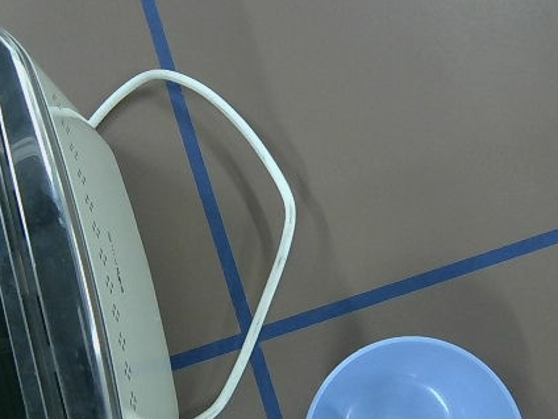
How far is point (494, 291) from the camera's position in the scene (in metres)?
0.44

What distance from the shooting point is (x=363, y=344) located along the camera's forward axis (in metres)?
0.43

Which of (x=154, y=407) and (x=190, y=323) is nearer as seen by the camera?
(x=154, y=407)

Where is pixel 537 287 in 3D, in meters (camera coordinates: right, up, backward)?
(0.186, -0.056, -0.438)

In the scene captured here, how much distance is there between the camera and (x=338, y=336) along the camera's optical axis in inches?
17.00

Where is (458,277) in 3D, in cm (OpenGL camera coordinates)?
(13.0, -4.9, -43.9)

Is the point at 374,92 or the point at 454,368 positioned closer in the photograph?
the point at 454,368

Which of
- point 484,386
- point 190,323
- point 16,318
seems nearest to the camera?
point 16,318

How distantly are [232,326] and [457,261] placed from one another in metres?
0.17

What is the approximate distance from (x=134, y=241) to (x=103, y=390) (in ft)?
0.49

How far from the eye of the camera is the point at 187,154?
0.45 m

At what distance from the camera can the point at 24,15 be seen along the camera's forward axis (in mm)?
467

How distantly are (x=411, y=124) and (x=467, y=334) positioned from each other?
15.8cm

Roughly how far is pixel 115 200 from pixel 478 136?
10.54 inches

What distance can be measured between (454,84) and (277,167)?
152mm

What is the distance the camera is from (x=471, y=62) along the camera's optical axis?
466mm

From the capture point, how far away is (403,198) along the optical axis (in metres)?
0.45

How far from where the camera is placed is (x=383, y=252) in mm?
441

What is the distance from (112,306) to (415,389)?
0.771ft

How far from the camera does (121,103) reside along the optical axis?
45.6 centimetres

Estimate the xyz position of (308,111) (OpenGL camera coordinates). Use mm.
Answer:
(22, 74, -457)

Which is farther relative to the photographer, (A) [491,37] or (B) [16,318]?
(A) [491,37]

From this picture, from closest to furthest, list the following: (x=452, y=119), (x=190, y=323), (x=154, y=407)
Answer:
(x=154, y=407)
(x=190, y=323)
(x=452, y=119)
